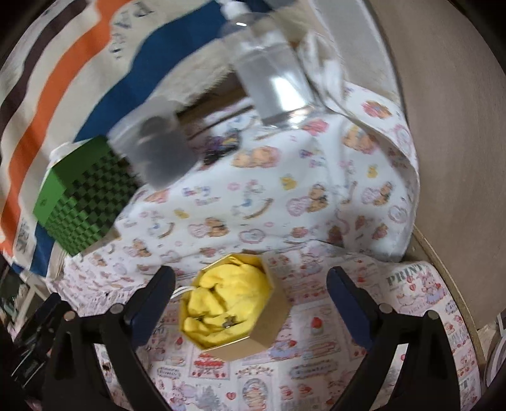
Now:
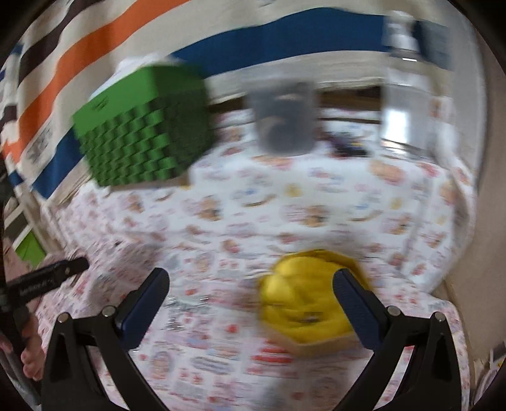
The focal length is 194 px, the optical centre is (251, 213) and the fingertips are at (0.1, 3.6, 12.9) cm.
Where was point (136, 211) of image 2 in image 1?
[103, 265]
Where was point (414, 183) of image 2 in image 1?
[300, 151]
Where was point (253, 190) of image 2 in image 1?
[157, 224]
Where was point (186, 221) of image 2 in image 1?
[134, 262]
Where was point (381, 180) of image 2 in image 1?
[254, 168]
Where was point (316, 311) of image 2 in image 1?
[231, 315]
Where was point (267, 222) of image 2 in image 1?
[183, 244]
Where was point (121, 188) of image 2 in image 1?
[86, 252]
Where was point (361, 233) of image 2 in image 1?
[268, 225]
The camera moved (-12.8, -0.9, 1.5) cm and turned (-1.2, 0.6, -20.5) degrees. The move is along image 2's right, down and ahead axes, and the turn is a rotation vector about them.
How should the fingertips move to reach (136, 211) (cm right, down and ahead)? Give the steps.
Same point in image 1: (103, 265)
Lens distortion: too large to triangulate
Estimated depth ≈ 27.6 cm
Right of the camera ≈ -18.7 cm
Down from the camera ≈ -0.4 cm
Offset = (right, down, depth) − fingertips = (-18.7, -0.4, 27.6) − (0.1, 3.6, 12.9) = (-18.8, -4.0, 14.7) cm
Between the fingers? no
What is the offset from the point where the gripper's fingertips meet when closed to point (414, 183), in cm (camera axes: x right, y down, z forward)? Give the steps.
Same point in image 1: (300, 151)
Lens distortion: too large to triangulate
Estimated depth ≈ 16.6 cm
Right of the camera ≈ 19.1 cm
Down from the camera ≈ -3.5 cm
Offset = (right, down, depth) − fingertips = (19.1, -3.5, 16.6) − (0.1, 3.6, 12.9) = (19.0, -7.1, 3.7) cm
Between the fingers? no
